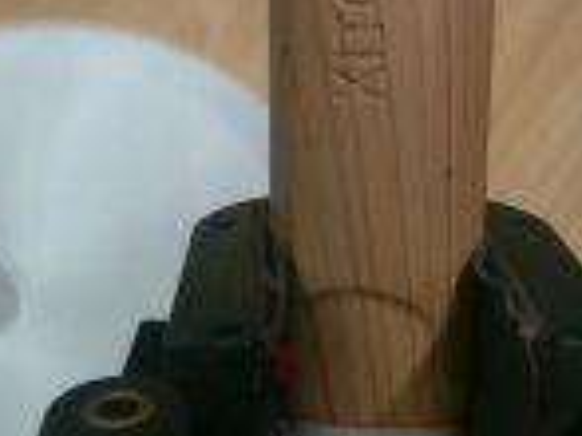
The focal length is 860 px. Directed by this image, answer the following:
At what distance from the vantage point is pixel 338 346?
93 millimetres

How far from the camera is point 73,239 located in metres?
0.263

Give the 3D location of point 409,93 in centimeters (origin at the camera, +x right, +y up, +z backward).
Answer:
(1.2, 1.3, -8.9)

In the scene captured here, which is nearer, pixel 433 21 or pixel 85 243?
pixel 433 21

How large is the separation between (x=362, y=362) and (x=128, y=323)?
167mm

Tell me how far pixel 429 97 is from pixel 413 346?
2.6cm

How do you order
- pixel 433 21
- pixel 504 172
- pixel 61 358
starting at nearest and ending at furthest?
pixel 433 21
pixel 61 358
pixel 504 172

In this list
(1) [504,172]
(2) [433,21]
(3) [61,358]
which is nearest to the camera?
(2) [433,21]

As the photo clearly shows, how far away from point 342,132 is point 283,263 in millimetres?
16

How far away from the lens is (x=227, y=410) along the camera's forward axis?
3.00 inches

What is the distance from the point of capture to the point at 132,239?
0.262 metres

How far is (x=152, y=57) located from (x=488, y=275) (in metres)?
0.222

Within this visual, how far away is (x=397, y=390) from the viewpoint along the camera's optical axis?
0.093 m

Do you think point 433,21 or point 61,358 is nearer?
point 433,21

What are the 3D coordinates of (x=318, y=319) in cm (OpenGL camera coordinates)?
(0.3, -1.1, -9.3)

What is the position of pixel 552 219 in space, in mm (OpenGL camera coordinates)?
(82, -1, -269)

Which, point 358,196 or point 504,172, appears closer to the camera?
point 358,196

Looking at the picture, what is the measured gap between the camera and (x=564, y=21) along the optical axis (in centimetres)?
30.7

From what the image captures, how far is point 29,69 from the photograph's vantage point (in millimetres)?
294

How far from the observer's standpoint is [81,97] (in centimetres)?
28.8

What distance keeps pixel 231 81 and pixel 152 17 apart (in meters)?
0.050

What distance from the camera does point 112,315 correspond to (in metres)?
0.251
